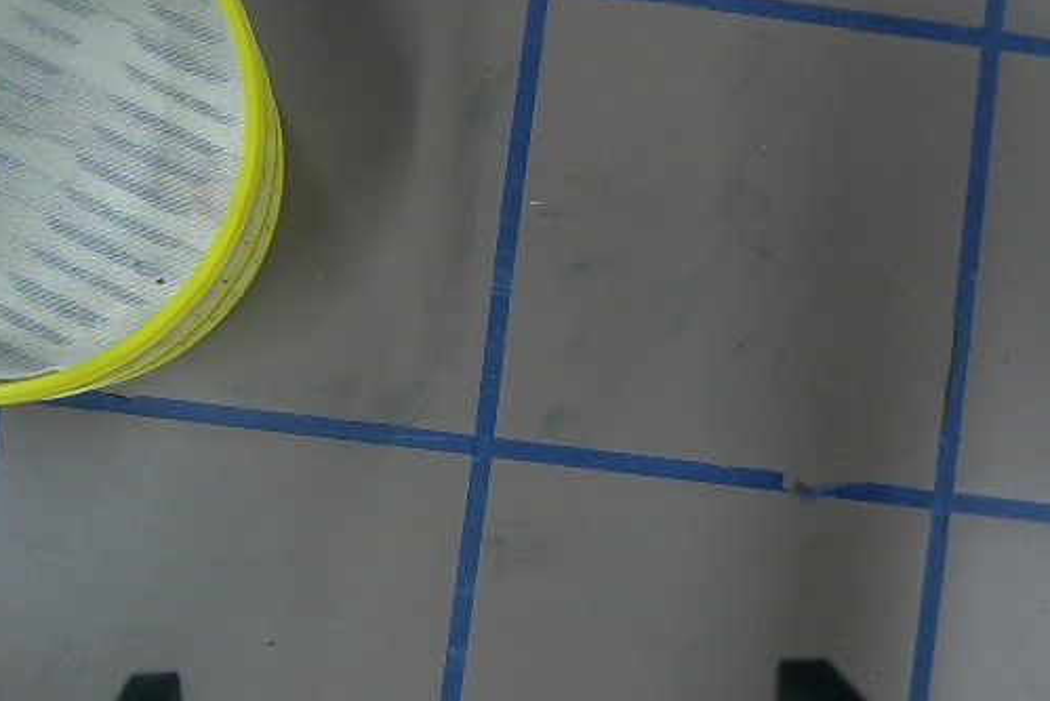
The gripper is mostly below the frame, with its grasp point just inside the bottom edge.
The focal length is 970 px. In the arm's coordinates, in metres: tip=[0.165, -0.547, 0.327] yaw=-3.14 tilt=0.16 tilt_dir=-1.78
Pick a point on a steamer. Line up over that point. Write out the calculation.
Steamer: at (251, 99)
Going straight down, the gripper lands at: (407, 490)
Gap right in the image ≈ -0.060 m
Gap up in the image ≈ 0.158 m
Image right, in the arm's axes = (cos(yaw), sin(yaw)) = (cos(-3.14), sin(-3.14)) = (-1.000, -0.002)
Image up, in the arm's axes = (-sin(yaw), cos(yaw)) = (0.002, -1.000)
Move = gap right × image right + gap up × image up = -0.060 × (-1.000, -0.002) + 0.158 × (0.002, -1.000) = (0.060, -0.158) m
Target = tip + move = (0.165, -0.547) + (0.060, -0.158) = (0.225, -0.705) m
Length of the move = √(0.060² + (-0.158)²) = 0.169 m
Lined up to begin with (within 0.02 m)? 0.169 ≥ 0.02, so no
